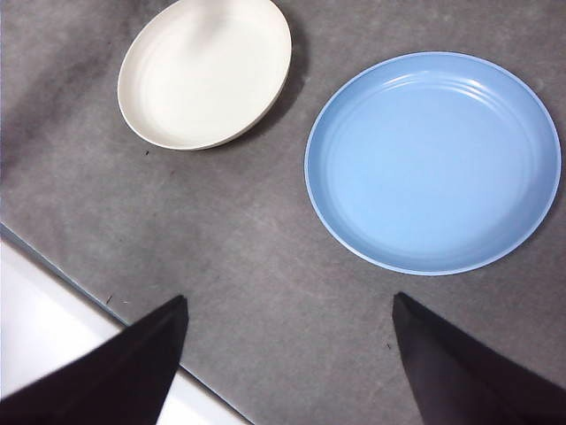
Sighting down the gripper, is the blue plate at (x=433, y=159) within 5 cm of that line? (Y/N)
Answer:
N
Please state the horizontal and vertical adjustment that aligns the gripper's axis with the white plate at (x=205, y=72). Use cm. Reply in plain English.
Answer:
For a straight-on approach to the white plate at (x=205, y=72), shift the end effector 9 cm left and 6 cm up.
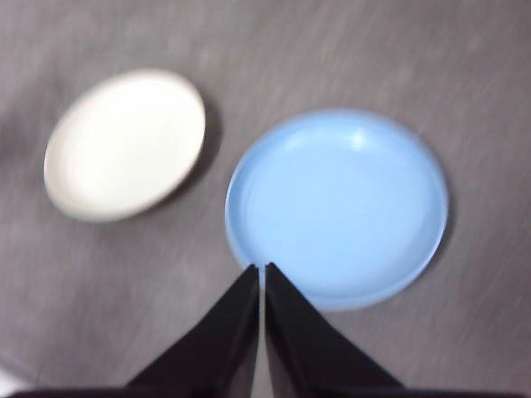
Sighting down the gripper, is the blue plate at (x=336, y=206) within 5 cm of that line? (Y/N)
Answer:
N
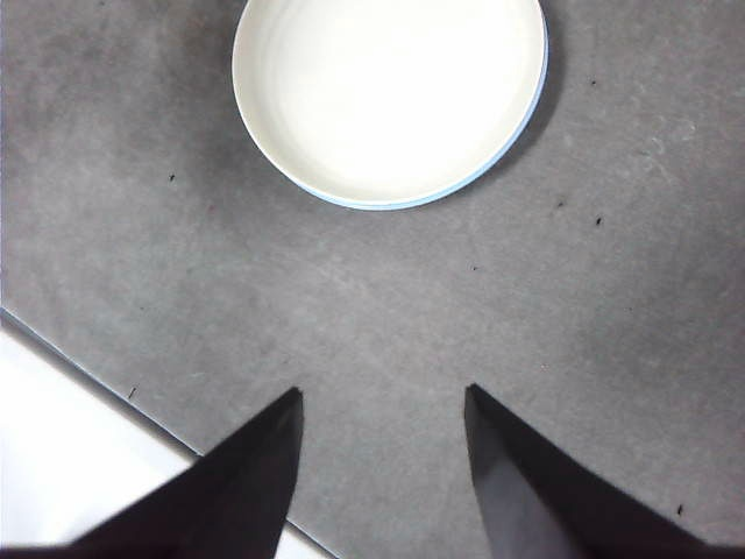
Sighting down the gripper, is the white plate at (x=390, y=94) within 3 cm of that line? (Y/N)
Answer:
N
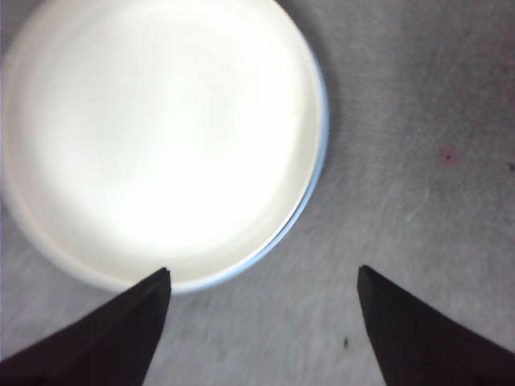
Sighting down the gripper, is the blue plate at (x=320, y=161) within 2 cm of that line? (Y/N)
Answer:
N
